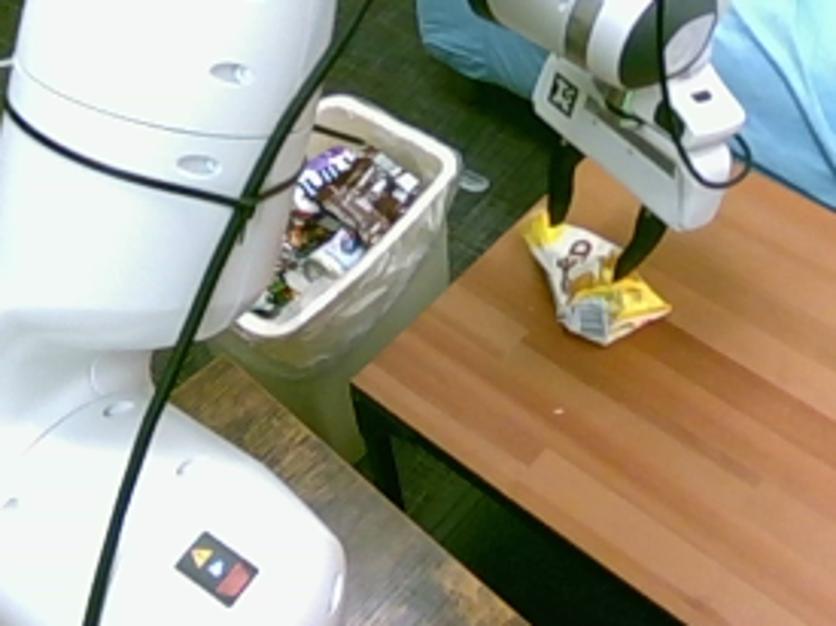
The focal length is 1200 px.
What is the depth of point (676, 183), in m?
0.951
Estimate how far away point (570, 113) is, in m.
1.030
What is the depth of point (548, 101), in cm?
104.8
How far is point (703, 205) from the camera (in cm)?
94.9
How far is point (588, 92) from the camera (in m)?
1.010
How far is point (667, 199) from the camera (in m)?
0.963
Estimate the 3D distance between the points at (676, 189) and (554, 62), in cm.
16.4
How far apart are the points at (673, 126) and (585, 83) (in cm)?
11.6
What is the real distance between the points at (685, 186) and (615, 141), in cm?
8.4
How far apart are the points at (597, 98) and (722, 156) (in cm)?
12.4
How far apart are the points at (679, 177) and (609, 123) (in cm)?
8.5
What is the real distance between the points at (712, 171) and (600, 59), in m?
0.161
